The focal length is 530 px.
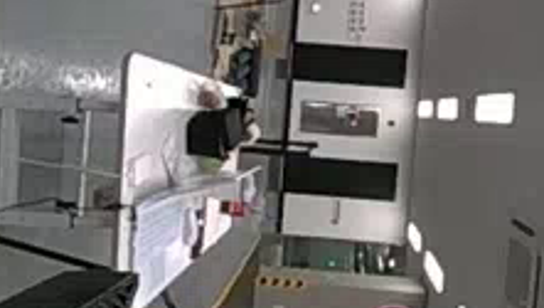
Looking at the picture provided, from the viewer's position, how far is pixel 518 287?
4089mm

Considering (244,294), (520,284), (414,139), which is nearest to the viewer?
(520,284)

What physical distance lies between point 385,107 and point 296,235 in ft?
8.864

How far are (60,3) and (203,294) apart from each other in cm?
363.0

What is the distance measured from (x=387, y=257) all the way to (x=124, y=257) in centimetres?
862.3

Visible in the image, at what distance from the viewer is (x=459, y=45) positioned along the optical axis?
6.553 meters

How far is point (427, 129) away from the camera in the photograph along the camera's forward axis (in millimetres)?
8305

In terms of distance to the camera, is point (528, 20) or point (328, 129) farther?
point (328, 129)

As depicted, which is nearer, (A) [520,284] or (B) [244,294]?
(A) [520,284]

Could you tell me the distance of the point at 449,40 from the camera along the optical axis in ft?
23.299

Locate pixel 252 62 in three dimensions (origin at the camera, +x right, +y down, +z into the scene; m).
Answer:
(-0.193, -0.968, 5.659)

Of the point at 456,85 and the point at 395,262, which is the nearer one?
the point at 456,85

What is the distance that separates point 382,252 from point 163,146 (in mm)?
8433

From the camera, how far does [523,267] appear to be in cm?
399.6

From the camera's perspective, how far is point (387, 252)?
9.321 meters

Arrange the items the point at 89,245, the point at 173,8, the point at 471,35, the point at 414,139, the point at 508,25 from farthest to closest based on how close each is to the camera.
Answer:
1. the point at 414,139
2. the point at 471,35
3. the point at 508,25
4. the point at 173,8
5. the point at 89,245

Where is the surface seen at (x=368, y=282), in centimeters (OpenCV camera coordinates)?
(140.2, 184.6, 768.8)

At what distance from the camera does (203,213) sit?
1817 mm

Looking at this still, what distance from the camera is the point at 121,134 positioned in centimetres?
115.4

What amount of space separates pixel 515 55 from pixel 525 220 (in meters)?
1.460

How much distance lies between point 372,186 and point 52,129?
7.353 metres

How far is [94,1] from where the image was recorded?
263.5 centimetres

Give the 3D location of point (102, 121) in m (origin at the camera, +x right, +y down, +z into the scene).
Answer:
(-0.778, -0.153, 2.574)
